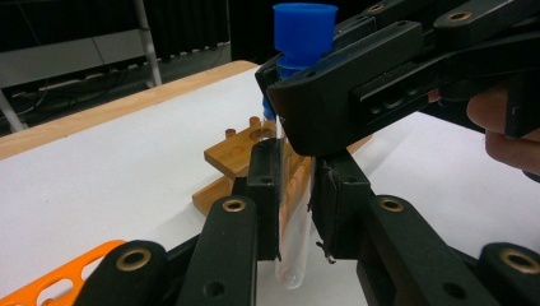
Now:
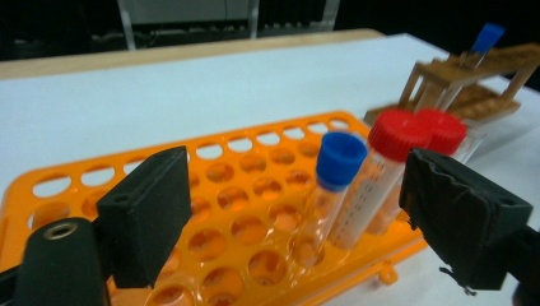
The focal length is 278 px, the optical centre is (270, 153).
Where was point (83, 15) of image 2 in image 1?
out of view
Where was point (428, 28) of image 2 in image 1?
hidden
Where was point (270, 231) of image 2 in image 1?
out of view
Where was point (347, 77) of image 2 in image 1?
[190, 140]
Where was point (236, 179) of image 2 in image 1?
out of view
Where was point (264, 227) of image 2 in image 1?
out of view
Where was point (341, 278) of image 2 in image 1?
out of view
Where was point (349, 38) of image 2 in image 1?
[215, 78]
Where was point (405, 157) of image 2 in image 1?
on the gripper
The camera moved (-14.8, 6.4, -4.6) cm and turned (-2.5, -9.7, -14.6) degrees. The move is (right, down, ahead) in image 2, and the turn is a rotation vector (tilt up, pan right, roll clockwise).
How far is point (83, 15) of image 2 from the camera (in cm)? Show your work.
In image 1: out of view, so can't triangulate
Depth by eye ~ 131.9 cm
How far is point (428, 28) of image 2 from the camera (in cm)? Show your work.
In image 1: hidden, so can't triangulate
Depth by eye ~ 108.1 cm
